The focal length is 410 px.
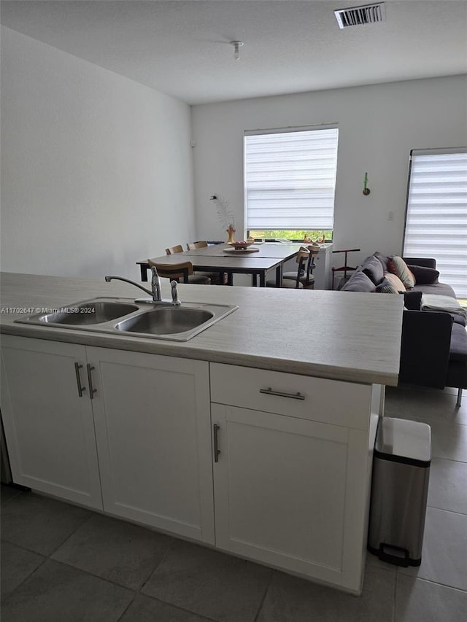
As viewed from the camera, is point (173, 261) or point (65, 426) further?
point (173, 261)

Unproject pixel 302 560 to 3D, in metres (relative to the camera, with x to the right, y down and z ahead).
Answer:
(0.23, 0.83, 1.37)

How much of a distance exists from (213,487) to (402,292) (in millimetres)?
2719

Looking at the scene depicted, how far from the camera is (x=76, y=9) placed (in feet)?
10.2

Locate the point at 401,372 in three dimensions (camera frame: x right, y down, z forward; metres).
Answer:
(1.15, 0.42, 2.80)

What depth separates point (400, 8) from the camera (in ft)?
10.3

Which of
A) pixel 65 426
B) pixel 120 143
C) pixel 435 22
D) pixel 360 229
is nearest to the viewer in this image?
pixel 65 426

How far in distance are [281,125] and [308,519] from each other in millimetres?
5690

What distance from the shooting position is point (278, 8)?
3129 millimetres

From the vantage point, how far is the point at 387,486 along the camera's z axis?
1509 millimetres

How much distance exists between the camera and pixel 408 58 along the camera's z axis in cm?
432

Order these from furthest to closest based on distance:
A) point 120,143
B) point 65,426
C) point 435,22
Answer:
point 120,143
point 435,22
point 65,426

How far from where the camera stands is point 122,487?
161 centimetres

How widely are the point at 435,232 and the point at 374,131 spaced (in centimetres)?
157

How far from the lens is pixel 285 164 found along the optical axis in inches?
239

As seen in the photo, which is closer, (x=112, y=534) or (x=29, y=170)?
(x=112, y=534)

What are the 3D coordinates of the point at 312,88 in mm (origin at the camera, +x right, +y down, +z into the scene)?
(1060, -2979, 5480)

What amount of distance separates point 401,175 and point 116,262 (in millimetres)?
3891

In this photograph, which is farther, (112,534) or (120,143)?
(120,143)

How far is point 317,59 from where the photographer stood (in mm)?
4293

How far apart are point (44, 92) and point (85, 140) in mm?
586

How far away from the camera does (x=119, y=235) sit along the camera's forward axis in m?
4.92

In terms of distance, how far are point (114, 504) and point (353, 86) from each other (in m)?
5.71
